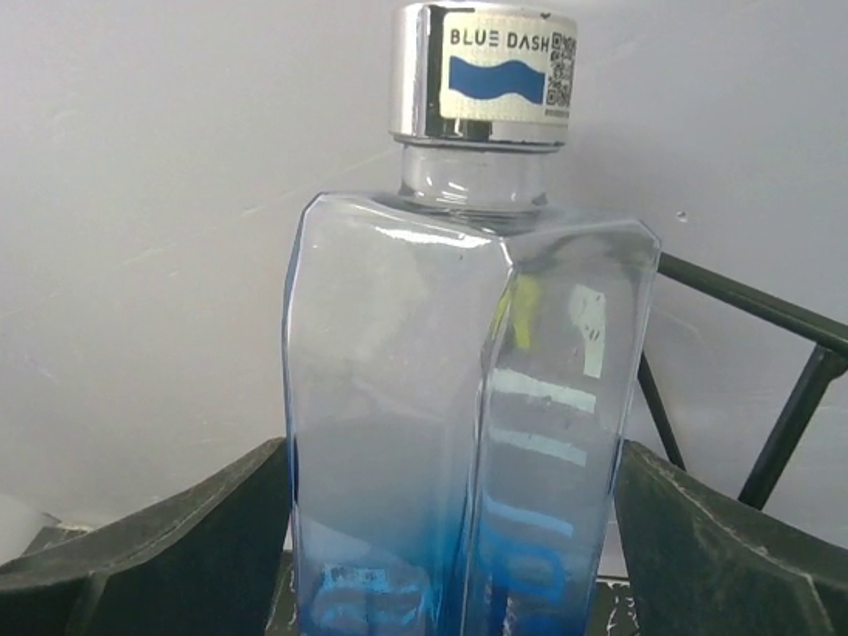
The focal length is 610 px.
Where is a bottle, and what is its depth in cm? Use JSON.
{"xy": [466, 316], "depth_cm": 10.3}
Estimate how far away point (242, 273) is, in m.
0.240
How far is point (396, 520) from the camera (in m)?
0.123
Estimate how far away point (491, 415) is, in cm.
11.0
